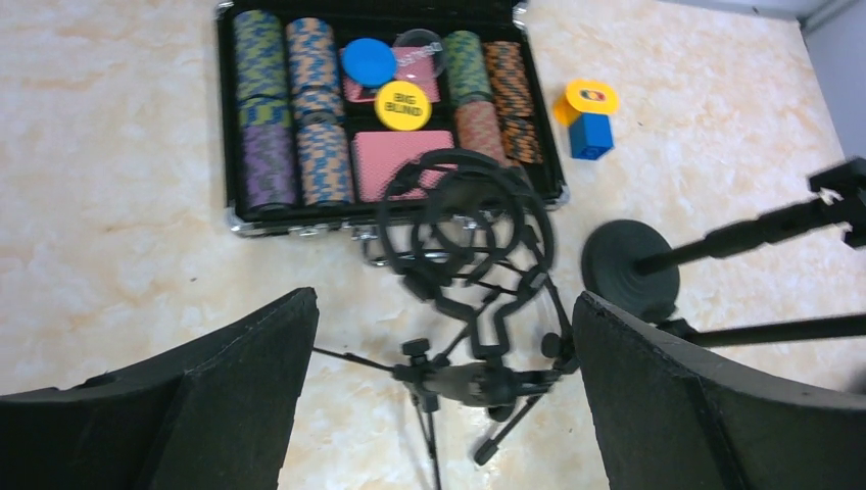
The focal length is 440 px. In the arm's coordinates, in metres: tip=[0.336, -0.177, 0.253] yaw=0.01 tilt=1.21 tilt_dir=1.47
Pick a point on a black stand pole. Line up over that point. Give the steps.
Black stand pole: at (629, 262)
Spot straight below the gripper: (362, 355)
Gap right in the image ~ 0.257 m
Gap up in the image ~ 0.092 m
Image right, in the arm's axes = (cos(yaw), sin(yaw)) = (cos(0.01), sin(0.01)) = (1.000, 0.010)
Image up, in the arm's axes = (-sin(yaw), cos(yaw)) = (-0.010, 1.000)
Move = gap right * image right + gap up * image up = 0.257 * (1.000, 0.010) + 0.092 * (-0.010, 1.000) = (0.256, 0.095) m
New position = tip + move = (0.336, -0.177) + (0.256, 0.095) = (0.592, -0.082) m
Distance to move = sqrt(0.256**2 + 0.095**2) = 0.273 m
Already lined up (within 0.02 m)? 0.273 >= 0.02, so no
